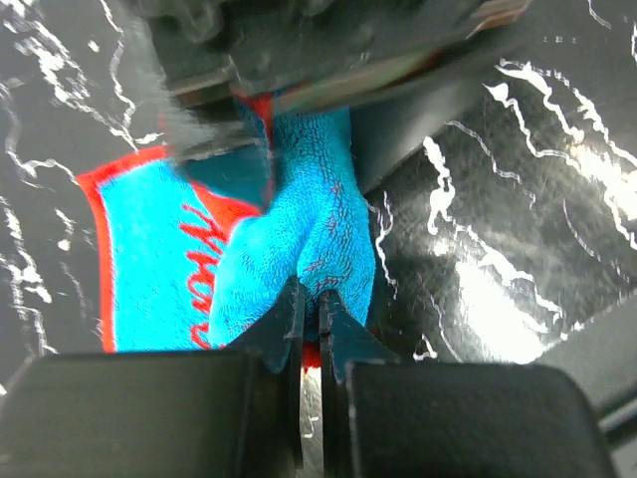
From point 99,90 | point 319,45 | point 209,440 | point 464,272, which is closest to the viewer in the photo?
point 209,440

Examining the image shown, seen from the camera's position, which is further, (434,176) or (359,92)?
(434,176)

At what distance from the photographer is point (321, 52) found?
7.1cm

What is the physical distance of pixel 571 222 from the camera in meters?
0.17

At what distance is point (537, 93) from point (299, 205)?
12.2 centimetres

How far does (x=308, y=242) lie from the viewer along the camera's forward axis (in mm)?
145

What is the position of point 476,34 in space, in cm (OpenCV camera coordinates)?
(3.5, -4.6, 8.5)

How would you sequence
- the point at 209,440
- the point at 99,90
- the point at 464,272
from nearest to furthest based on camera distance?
the point at 209,440 < the point at 464,272 < the point at 99,90

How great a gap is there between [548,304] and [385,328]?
0.233 ft

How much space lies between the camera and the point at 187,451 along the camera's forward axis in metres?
0.03

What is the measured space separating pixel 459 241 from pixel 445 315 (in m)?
0.03

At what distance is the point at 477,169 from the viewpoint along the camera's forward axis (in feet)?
0.58

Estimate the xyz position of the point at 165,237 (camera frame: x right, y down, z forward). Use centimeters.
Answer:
(-8.3, -0.3, 20.9)

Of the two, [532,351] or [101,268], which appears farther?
[101,268]

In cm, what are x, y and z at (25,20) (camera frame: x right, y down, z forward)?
(-19.8, -15.0, 25.9)

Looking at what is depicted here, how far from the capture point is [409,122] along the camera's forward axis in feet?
0.41

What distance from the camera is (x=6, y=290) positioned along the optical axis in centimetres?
24.3

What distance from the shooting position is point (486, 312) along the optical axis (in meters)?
0.17

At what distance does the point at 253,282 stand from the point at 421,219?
0.08m

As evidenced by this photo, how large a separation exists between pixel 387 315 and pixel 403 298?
0.036ft

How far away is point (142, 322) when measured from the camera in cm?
21.0

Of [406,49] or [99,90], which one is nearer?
[406,49]
